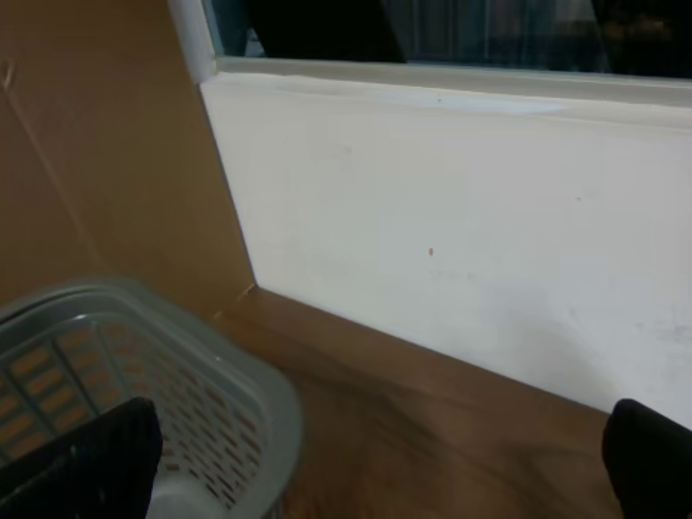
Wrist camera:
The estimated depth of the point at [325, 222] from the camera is 26.1 inches.
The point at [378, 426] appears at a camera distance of 22.8 inches.
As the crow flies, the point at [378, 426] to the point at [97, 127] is 19.2 inches.
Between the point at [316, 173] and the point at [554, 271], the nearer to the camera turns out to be the point at [554, 271].
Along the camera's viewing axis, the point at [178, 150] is 25.7 inches out.
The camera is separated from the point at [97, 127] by 22.1 inches.
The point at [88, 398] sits 17.5 inches from the camera.
